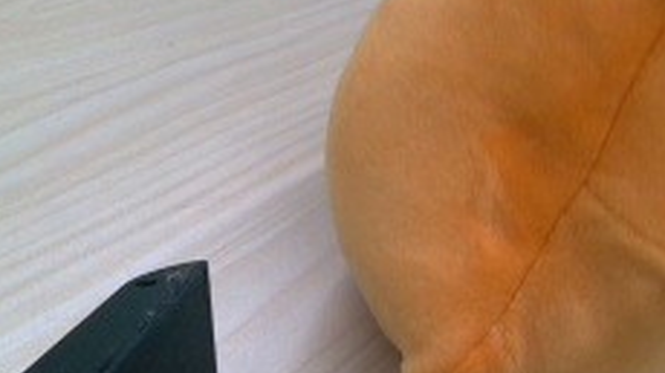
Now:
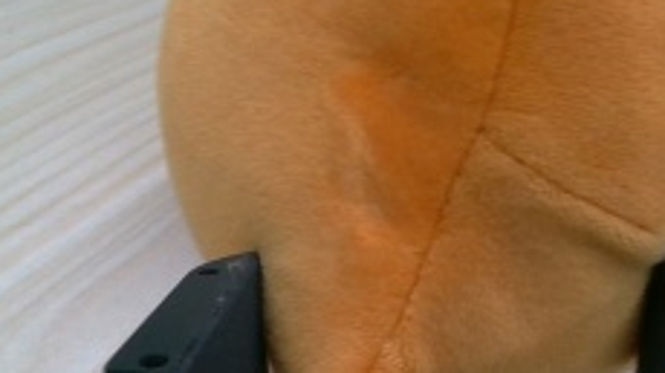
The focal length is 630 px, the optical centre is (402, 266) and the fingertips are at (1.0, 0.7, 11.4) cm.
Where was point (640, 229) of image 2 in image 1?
out of view
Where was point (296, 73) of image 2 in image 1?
[454, 126]
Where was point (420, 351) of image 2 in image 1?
[517, 335]
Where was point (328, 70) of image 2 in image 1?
[479, 127]
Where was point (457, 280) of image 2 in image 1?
[551, 288]
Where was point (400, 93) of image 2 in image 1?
[530, 151]
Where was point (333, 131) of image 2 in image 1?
[476, 170]
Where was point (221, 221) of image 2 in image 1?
[372, 223]
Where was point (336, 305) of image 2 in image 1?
[459, 294]
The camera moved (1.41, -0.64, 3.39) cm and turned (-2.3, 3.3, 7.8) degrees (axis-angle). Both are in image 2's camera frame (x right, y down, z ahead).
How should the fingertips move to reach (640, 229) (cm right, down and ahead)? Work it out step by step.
Match in image 1: out of view, so can't triangulate
Depth ≈ 9.2 cm
Right of the camera = (x − centre x) × depth ÷ focal length = (640 − 402) × 9.2 ÷ 630 = 3.5 cm
Down from the camera = (y − centre y) × depth ÷ focal length = (229 − 266) × 9.2 ÷ 630 = -0.5 cm
From the fingertips = (right, down, depth) − fingertips = (3.5, -0.5, 9.2) − (1.0, 0.7, 11.4) = (2.5, -1.2, -2.2) cm
Between the fingers? no
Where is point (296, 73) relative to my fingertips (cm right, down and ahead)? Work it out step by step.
Match in image 1: (454, 126)
Lens distortion: small
With the camera's turn undone = (454, 126) rotated by (2.3, -3.3, -7.8) degrees = (397, 96)
Shift in x = 397 − 296 = 101 px
Pixels from centre = 397 − 402 = -5 px
Depth = (focal length × move right − pixels from centre × move ahead) ÷ shift = (630 × 1.41 − (-5) × 3.39) ÷ 101 = (888.3 − (-16.95)) ÷ 101 = 905.25 ÷ 101 = 9.0 cm
Right of the camera = (x − centre x) × depth ÷ focal length = (296 − 402) × 9.0 ÷ 630 = -1.5 cm
Down from the camera = (y − centre y) × depth ÷ focal length = (73 − 266) × 9.0 ÷ 630 = -2.8 cm
From the fingertips = (right, down, depth) − fingertips = (-1.5, -2.8, 9.0) − (1.0, 0.7, 11.4) = (-2.5, -3.5, -2.4) cm
Between the fingers? no
